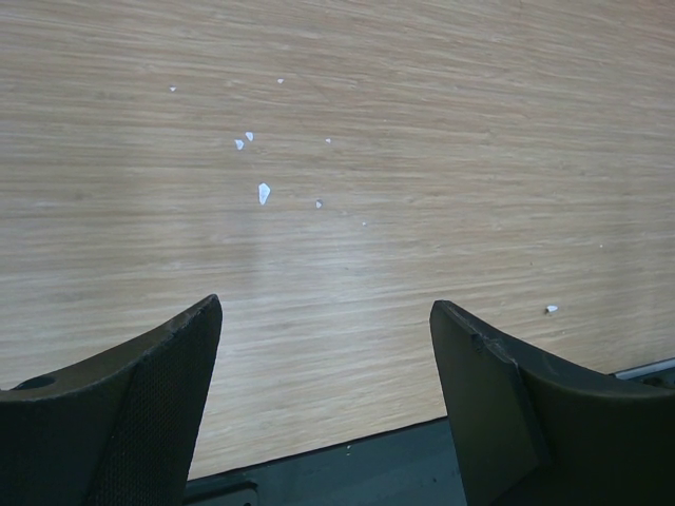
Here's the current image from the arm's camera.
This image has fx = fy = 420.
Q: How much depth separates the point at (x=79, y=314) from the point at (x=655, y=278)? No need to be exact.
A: 0.25 m
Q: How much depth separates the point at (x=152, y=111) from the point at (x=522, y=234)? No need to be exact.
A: 0.14 m
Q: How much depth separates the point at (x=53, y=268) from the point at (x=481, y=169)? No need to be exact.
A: 0.13 m
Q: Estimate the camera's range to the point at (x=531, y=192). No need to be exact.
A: 0.44 m
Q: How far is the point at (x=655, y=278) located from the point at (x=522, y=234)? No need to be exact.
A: 0.24 m
